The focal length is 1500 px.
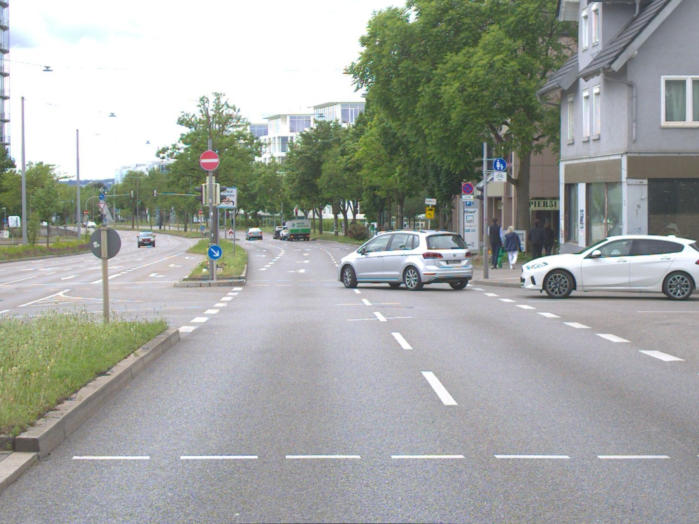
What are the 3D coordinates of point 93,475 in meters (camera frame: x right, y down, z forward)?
(-1.60, 1.32, 9.33)

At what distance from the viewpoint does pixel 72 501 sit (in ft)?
27.8

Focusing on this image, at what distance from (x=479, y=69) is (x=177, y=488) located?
50.9 meters

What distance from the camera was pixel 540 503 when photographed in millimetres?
8499

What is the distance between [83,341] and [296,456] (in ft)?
19.4

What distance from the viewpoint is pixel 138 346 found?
1657 centimetres

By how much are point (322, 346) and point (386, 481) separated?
10.1 meters

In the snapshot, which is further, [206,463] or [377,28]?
[377,28]

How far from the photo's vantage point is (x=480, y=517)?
807 cm

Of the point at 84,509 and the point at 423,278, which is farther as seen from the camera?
the point at 423,278

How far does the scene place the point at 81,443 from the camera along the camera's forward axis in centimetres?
1080

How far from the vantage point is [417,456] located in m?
10.3

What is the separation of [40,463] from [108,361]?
192 inches

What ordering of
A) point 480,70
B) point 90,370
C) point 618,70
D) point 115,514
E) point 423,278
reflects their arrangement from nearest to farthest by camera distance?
1. point 115,514
2. point 90,370
3. point 423,278
4. point 618,70
5. point 480,70

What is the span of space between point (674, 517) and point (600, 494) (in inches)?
29.3

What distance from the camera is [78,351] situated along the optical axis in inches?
586

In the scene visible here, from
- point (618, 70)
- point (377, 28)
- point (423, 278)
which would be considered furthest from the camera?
point (377, 28)

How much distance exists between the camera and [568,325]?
2457 cm

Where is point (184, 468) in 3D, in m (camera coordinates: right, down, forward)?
(-1.07, 1.32, 9.65)

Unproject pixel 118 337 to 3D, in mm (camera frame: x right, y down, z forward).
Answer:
(-2658, 865, 17196)

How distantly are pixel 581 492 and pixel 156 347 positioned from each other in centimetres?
897

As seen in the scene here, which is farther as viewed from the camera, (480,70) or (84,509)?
(480,70)

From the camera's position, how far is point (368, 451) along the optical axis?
1035 cm
